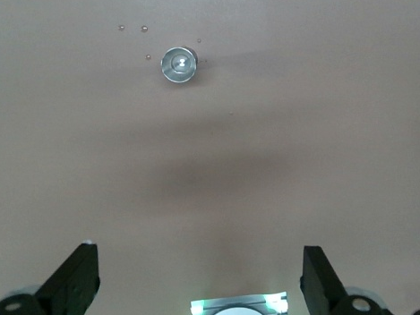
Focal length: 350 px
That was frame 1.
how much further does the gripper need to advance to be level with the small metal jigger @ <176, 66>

Approximately 32.0 centimeters.

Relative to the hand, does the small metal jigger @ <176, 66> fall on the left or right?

From what I can see, left.

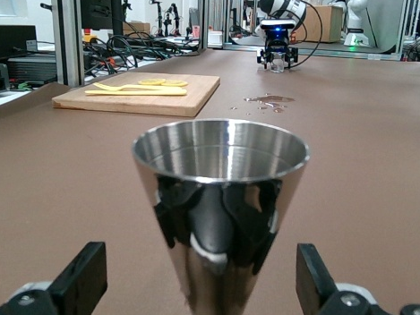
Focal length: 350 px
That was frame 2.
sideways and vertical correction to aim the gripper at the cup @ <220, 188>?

That's 0.9 centimeters to the right and 5.6 centimeters up.

